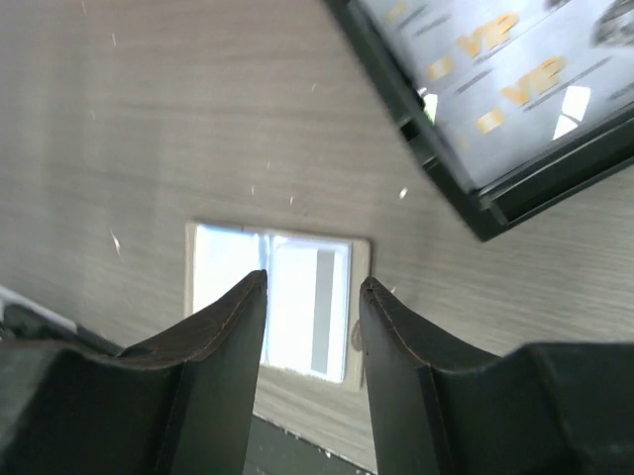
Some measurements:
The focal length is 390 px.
Question: Tell me the distance from the viewpoint to the surface at (206, 236). (in inches)
Answer: approximately 12 in

Question: Tell me the distance from the viewpoint to the surface at (379, 26). (in inches)
Answer: approximately 9 in

Question: Tell me the distance from the viewpoint to the surface at (590, 169). (in inches)
Answer: approximately 7 in

Question: Tell me the distance from the viewpoint to the surface at (467, 23). (in inches)
Answer: approximately 8 in

